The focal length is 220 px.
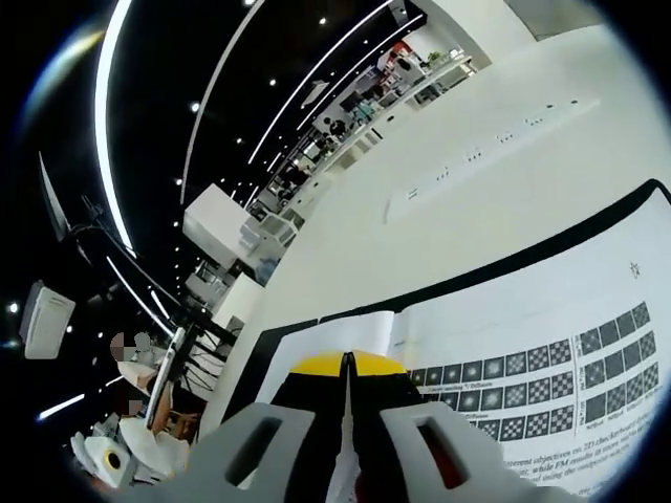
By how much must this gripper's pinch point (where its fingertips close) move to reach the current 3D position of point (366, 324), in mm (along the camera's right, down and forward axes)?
(12, -15, 23)

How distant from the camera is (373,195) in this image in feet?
1.184

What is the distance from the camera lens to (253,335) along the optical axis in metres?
0.383

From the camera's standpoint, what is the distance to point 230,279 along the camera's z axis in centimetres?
431.8

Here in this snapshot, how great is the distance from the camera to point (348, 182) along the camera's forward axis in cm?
63.0

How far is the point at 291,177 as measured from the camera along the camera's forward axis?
470.2cm

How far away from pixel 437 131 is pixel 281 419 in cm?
43.7

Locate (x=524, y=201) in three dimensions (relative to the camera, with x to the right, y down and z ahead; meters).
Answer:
(0.119, -0.036, 0.107)

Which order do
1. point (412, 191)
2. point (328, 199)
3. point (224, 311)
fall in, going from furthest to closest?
point (224, 311), point (328, 199), point (412, 191)

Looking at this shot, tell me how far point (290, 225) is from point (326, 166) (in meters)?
0.987

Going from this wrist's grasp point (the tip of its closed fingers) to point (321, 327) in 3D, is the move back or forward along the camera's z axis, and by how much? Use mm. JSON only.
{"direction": "forward", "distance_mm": 82}

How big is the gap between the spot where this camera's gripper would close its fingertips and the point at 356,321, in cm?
4.0

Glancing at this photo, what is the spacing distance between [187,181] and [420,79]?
477.1 cm

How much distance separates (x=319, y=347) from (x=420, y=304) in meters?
0.107

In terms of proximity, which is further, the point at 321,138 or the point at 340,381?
the point at 321,138

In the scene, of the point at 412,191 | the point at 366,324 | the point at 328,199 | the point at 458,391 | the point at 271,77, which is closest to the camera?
the point at 458,391

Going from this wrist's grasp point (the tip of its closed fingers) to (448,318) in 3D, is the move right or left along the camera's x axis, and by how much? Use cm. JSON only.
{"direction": "right", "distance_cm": 4.6}

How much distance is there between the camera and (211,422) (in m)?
0.263

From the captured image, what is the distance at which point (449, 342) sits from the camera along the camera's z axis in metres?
0.087

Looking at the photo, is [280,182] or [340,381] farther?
[280,182]

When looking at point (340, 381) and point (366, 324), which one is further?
point (366, 324)

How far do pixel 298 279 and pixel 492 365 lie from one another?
0.349m

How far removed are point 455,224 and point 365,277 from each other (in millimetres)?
97

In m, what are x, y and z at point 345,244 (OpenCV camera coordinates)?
(0.002, -0.017, 0.312)

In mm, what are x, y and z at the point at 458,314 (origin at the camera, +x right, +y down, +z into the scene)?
(54, 28, 92)

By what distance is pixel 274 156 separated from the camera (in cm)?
489.4

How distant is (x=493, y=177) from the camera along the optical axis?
0.481 ft
